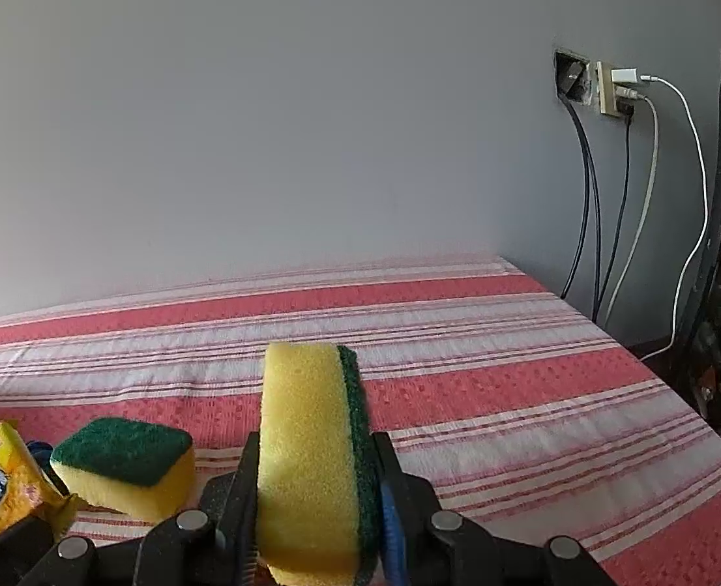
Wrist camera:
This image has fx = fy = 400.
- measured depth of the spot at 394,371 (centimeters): 26.3
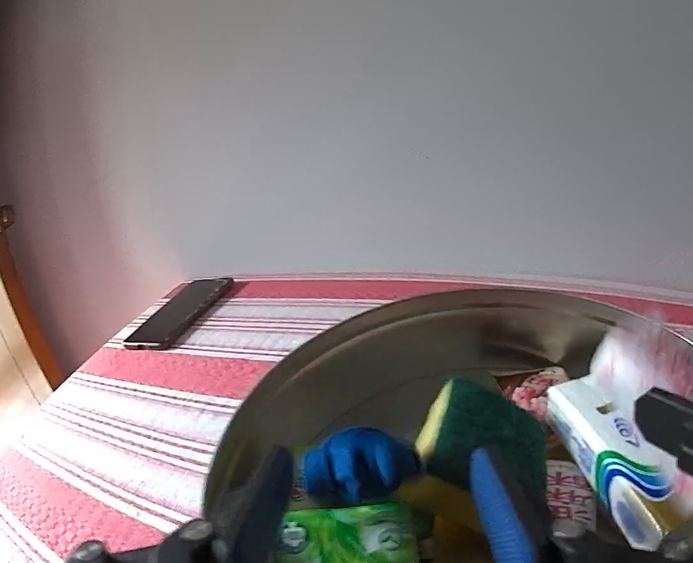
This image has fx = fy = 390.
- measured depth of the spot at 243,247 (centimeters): 50.1
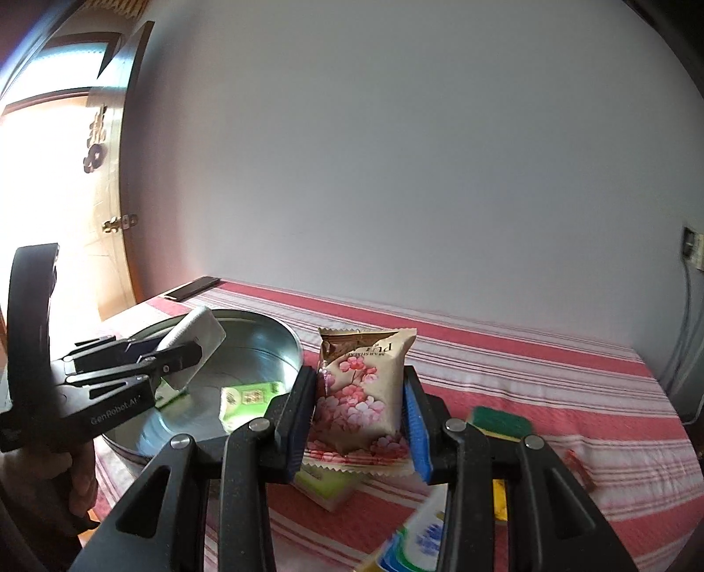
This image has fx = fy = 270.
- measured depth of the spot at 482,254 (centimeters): 39.5
